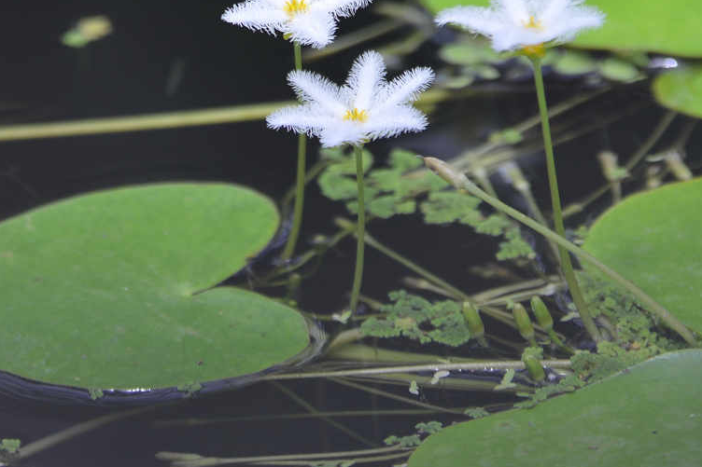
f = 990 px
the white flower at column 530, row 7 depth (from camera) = 12 centimeters
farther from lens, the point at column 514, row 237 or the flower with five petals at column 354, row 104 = the point at column 514, row 237
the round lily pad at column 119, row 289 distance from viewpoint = 13 centimeters
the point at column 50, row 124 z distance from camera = 17 centimeters
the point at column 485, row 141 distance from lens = 17 centimeters
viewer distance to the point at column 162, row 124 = 17 centimeters
